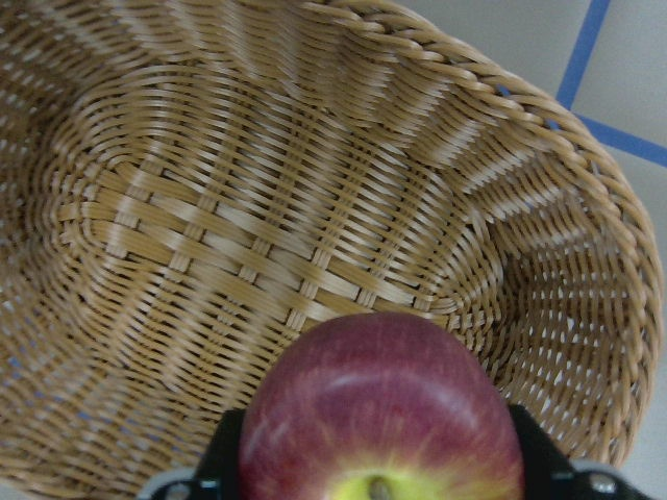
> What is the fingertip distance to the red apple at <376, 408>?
5.5 cm.
